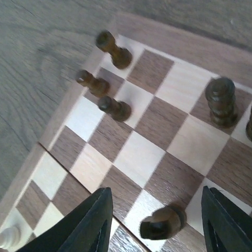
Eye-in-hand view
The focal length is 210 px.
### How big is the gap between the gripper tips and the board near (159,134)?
My estimate: 5.7 cm.

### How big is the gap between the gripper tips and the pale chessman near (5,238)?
My estimate: 15.3 cm.

